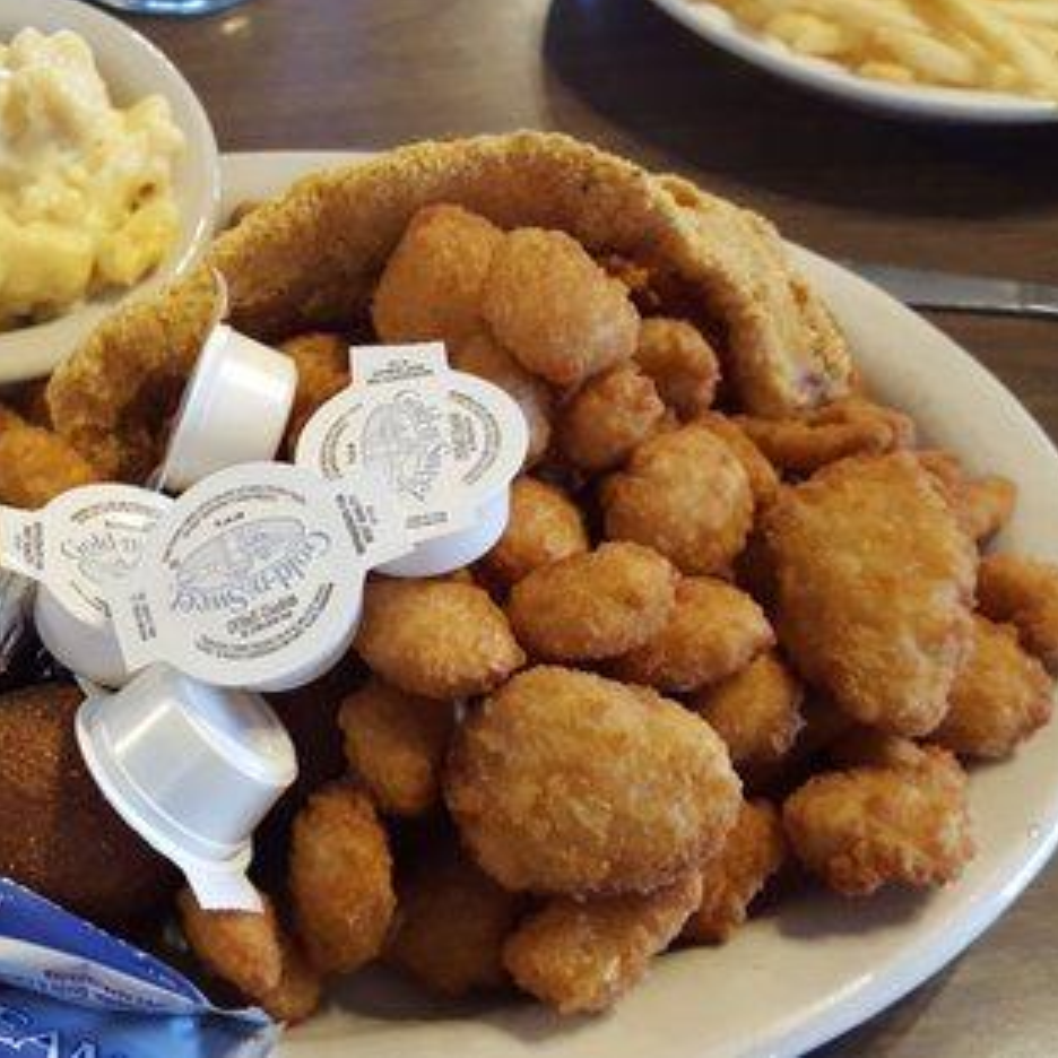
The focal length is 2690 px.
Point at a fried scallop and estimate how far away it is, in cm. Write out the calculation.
Pixel: (588, 785)
Endpoints: (449, 768), (737, 801)
Apparent span = √((737 - 449)² + (801 - 768)²) = 290 px
True span ≈ 4.1 cm
Depth = focal length · true span / apparent span = 2690 · 4.1 / 290 = 38.0 cm
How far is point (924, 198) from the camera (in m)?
0.565
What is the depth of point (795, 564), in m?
0.414
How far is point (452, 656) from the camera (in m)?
0.389
